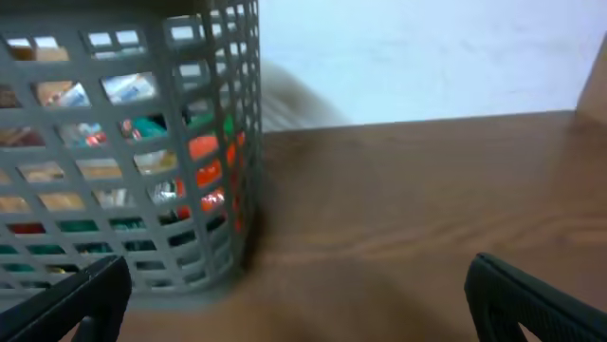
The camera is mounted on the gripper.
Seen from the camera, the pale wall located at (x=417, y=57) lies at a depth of 55 centimeters.
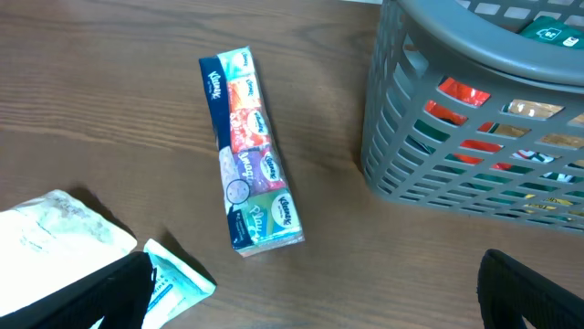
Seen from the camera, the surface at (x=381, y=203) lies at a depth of 38 centimeters.
